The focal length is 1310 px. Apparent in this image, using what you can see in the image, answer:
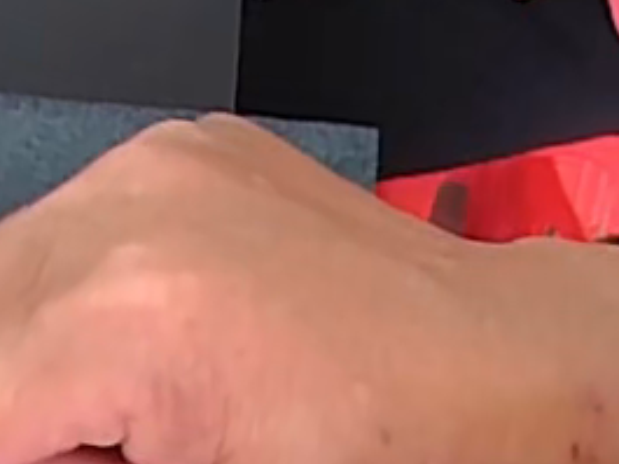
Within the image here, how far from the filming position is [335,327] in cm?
19.4

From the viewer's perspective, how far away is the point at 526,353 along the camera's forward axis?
8.30 inches

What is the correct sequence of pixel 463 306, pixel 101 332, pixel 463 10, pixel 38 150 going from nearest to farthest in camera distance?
pixel 101 332 → pixel 463 306 → pixel 38 150 → pixel 463 10

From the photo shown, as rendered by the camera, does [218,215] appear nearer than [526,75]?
Yes

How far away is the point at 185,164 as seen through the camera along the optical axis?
0.659ft

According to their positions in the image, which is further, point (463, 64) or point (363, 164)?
point (463, 64)

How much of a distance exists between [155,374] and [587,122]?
836mm

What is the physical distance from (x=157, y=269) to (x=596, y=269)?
0.094 m

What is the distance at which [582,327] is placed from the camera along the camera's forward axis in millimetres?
222

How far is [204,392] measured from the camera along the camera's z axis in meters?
0.184

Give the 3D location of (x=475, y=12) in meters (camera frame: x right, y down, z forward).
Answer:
(0.114, -0.150, 0.901)

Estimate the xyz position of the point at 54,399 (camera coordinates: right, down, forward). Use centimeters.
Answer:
(-3.5, 2.3, 18.1)

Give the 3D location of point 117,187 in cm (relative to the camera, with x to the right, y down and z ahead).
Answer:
(-2.8, -0.7, 19.5)

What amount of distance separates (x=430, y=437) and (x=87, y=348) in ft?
0.174

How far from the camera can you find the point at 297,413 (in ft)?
0.611

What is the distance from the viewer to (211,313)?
0.183m

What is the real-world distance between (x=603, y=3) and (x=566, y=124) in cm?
10.1

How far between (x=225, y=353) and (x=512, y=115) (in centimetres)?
78.6

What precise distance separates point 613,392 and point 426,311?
36mm

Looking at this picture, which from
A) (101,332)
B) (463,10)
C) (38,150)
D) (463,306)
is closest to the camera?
(101,332)

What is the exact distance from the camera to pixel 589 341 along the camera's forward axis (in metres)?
0.220

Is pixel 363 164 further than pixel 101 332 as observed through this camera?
Yes

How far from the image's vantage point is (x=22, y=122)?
424mm
